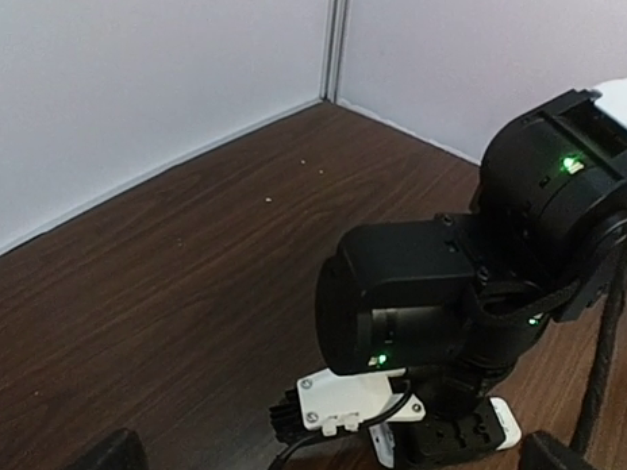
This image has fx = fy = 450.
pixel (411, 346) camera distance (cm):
18.9
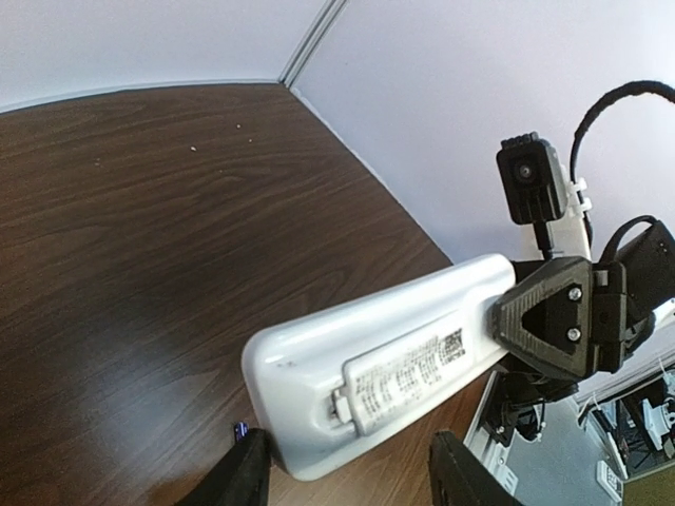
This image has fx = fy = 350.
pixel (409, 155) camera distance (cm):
68.1
